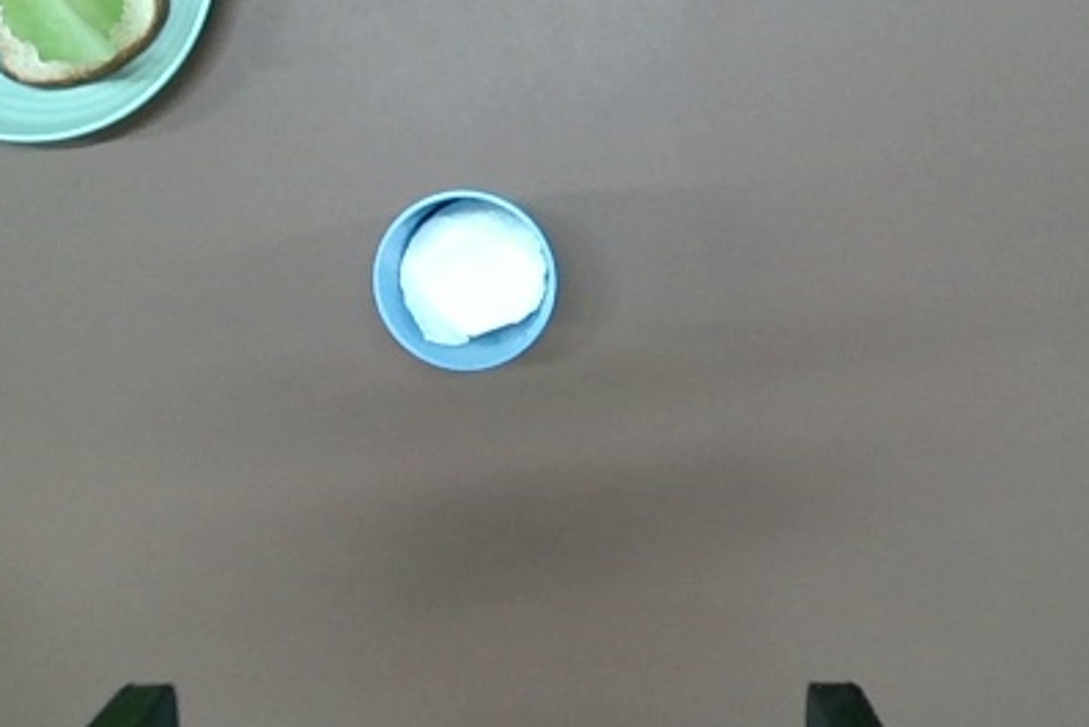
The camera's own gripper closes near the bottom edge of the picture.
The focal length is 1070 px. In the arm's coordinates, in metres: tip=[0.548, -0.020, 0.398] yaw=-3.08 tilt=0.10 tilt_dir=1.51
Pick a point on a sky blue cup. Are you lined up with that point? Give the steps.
Sky blue cup: pixel (508, 341)
Where the gripper would land: (548, 308)
Offset right in the picture ≈ -0.020 m
Offset up in the picture ≈ -0.023 m
Picture right, in the arm's axes = (cos(yaw), sin(yaw)) = (cos(-3.08), sin(-3.08)) = (-0.998, -0.062)
Picture up, in the arm's axes = (-sin(yaw), cos(yaw)) = (0.062, -0.998)
Move = offset right · picture right + offset up · picture up = -0.020 · (-0.998, -0.062) + (-0.023) · (0.062, -0.998) = (0.019, 0.024) m
Goal = tip + move = (0.548, -0.020) + (0.019, 0.024) = (0.567, 0.004) m
Distance to move = √(0.019² + 0.024²) = 0.031 m
Lined up (within 0.02 m)? 0.031 ≥ 0.02, so no
